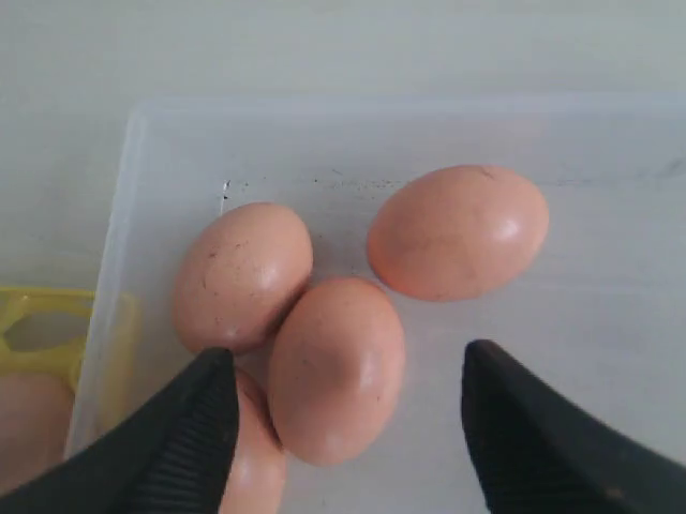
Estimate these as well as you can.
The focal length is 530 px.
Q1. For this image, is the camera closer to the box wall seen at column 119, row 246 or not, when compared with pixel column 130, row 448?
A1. No.

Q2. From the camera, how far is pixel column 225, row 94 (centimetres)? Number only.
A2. 23.6

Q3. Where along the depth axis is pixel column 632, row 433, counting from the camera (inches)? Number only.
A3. 7.0

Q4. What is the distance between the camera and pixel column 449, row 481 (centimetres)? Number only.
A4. 18.3

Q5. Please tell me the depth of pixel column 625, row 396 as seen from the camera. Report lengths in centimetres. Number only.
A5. 18.1

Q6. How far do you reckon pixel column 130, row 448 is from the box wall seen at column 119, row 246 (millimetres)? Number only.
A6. 96

